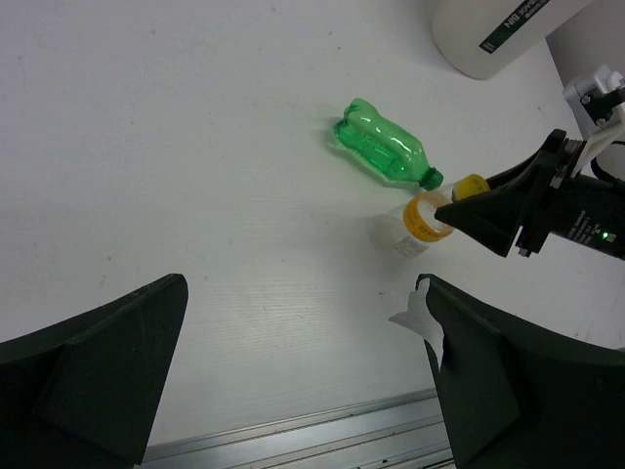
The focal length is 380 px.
Q: Tell me the distance from the viewpoint to the bin at pixel (488, 33).
A: roughly 57.9 cm
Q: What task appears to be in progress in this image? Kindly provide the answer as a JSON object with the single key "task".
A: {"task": "handling small items on a table with robotic grippers, possibly to sort them or place them in a bin"}
Q: What's the z-distance of the spot at pixel (192, 421) from the camera?
A: roughly 34.1 cm
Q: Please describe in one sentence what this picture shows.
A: A white tabletop is seen from above with a green plastic bottle, a clear container with an orange rim, and a white bin, while a black robotic gripper reaches in from the right and two dark gripper fingers appear at the bottom.
Q: distance from camera to the spot at pixel (248, 430)?
A: roughly 35.6 cm
Q: what is distance between the spot at pixel (184, 43) and the bin at pixel (488, 33)
A: roughly 44.9 cm
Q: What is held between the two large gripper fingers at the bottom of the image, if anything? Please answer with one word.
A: Nothing
